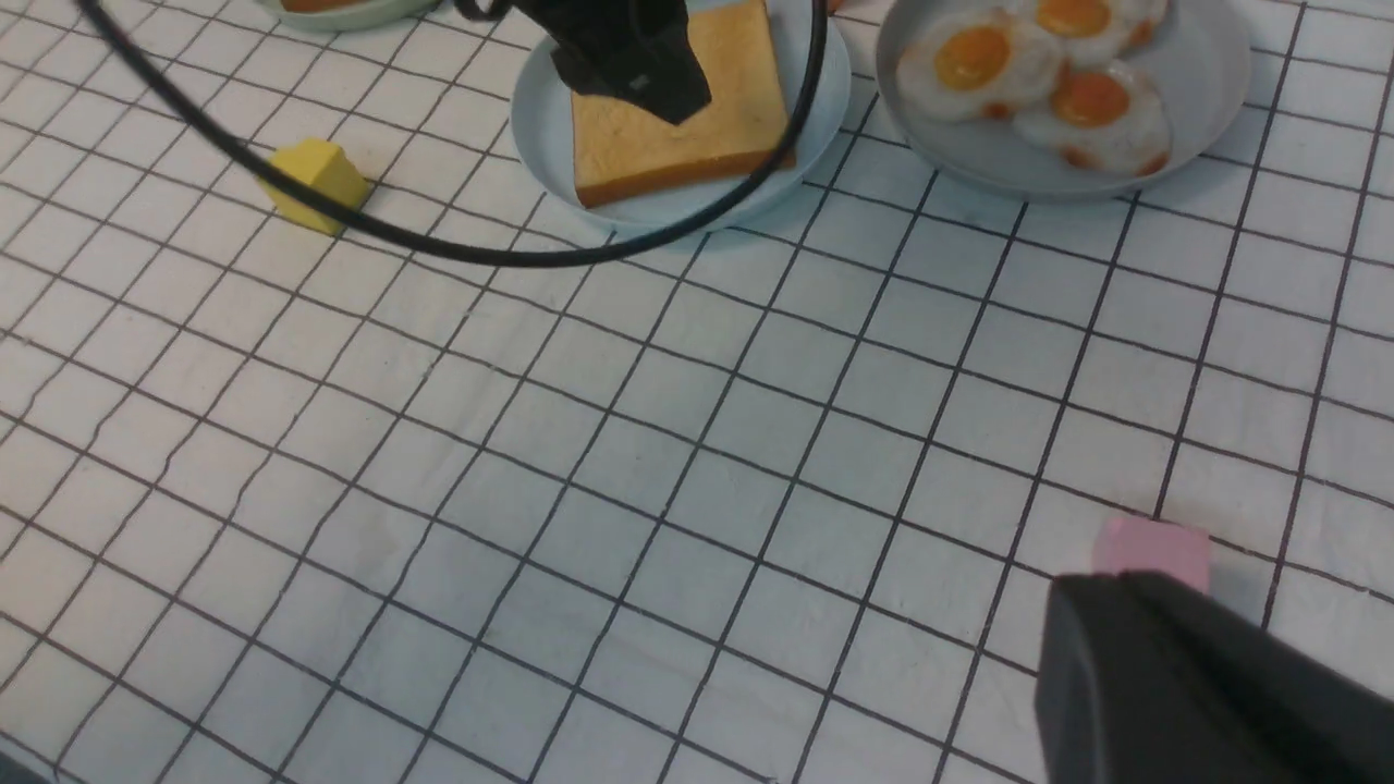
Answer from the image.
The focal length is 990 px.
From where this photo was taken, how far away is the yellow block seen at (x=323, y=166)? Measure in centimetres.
It's about 52.8cm away.

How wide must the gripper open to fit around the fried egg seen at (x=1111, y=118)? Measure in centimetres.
That'd be about 6.4cm.

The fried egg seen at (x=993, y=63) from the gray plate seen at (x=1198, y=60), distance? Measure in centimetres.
Roughly 10.5cm.

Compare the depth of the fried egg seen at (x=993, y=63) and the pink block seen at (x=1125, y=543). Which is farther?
Probably the fried egg.

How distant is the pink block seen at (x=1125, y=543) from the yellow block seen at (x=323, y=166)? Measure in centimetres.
Around 43.3cm.

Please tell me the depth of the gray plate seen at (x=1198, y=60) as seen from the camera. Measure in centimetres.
Roughly 51.9cm.

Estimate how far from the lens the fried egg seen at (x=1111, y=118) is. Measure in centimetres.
50.6cm, roughly.

